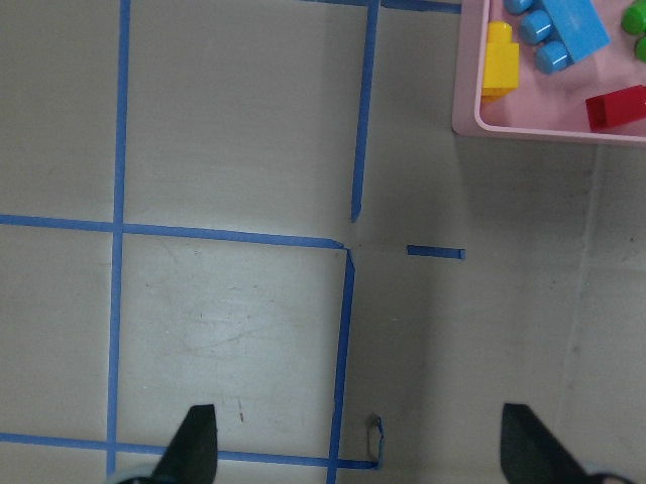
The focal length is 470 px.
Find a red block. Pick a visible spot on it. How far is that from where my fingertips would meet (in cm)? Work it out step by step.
Where the fingertips would meet: at (361, 411), depth ≈ 16.0 cm
Red block: at (611, 110), depth ≈ 43.0 cm
Forward = object depth − fingertip depth = 43.0 − 16.0 = 27.0 cm
Right of the fingertips ≈ 25.1 cm
Down from the fingertips ≈ -18.1 cm
Distance = √(forward² + right² + down²) = √(27.0² + 25.1² + (-18.1)²) = 41.1 cm
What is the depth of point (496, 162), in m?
0.470
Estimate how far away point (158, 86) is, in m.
0.462
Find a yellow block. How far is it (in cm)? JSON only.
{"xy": [501, 76], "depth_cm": 39.7}
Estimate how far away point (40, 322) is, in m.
0.488
